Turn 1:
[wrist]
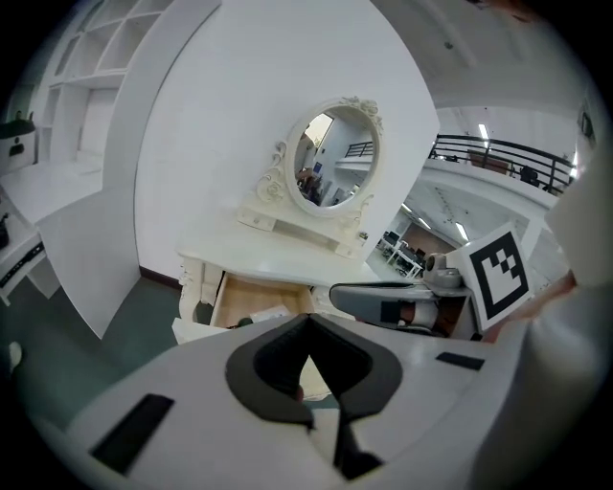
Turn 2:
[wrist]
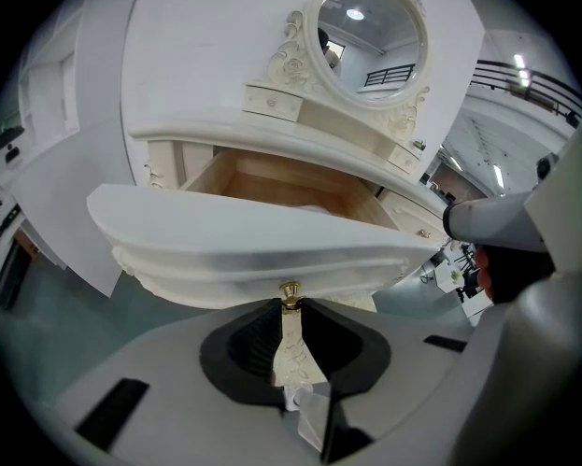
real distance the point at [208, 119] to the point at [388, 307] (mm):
1419
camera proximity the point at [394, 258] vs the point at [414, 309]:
point at [394, 258]
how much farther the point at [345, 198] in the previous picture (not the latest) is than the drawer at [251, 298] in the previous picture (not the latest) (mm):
359
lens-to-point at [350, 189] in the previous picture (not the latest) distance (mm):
813
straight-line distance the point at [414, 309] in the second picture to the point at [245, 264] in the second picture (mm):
1627
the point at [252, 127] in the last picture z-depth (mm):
147
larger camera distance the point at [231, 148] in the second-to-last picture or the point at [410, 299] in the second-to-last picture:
point at [231, 148] in the second-to-last picture
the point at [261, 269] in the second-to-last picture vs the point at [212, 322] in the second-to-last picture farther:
point at [261, 269] in the second-to-last picture
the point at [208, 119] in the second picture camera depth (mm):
141
